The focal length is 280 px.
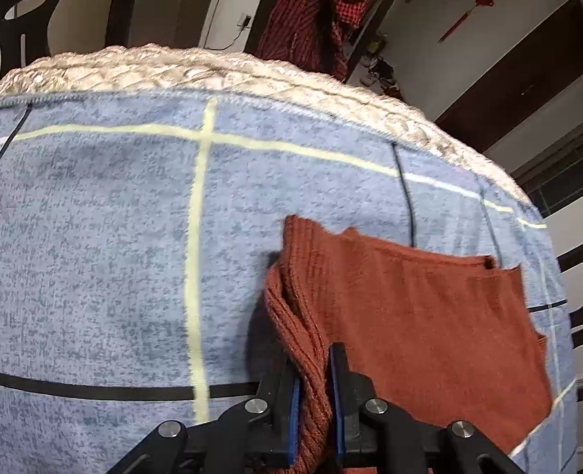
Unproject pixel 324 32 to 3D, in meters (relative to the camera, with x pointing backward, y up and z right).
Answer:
(-0.715, 0.646, 0.086)

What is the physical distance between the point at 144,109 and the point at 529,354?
0.425 m

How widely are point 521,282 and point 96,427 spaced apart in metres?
0.403

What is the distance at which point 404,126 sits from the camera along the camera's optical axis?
0.314 m

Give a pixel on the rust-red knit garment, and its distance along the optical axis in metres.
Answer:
(414,323), 0.177 metres

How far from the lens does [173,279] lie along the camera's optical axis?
140mm

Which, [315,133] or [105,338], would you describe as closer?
[105,338]

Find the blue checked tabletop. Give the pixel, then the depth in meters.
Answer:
(88, 254), 0.124 meters

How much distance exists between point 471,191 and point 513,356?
0.199 metres

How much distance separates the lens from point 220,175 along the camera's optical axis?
0.174m

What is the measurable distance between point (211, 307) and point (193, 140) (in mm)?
108

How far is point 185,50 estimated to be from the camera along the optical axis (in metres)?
0.244

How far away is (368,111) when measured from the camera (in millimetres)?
303

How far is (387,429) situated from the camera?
0.194 ft

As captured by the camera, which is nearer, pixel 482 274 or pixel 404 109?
pixel 482 274

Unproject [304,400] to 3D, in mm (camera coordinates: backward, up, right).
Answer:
(-86, -56, 4)

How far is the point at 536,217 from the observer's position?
0.400 m

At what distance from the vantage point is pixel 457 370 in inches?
6.65

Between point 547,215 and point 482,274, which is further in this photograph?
point 547,215
